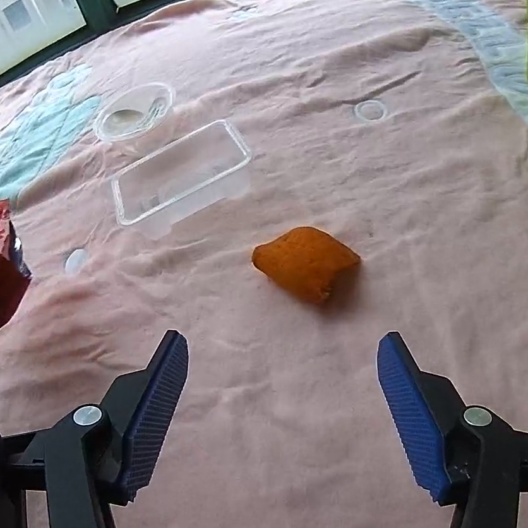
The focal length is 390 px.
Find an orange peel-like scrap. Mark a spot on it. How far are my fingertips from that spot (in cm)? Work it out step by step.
Where the fingertips would meet: at (285, 347), depth ~ 12.9 cm
Orange peel-like scrap: at (308, 265), depth ~ 17.7 cm
Ahead = object depth - fingertip depth = 17.7 - 12.9 = 4.8 cm
Right of the fingertips ~ 1.1 cm
Down from the fingertips ~ -2.5 cm
Distance = sqrt(ahead**2 + right**2 + down**2) = sqrt(4.8**2 + 1.1**2 + (-2.5)**2) = 5.5 cm
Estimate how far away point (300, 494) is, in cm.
13.5
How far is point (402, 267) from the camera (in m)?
0.19
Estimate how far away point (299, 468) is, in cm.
14.2
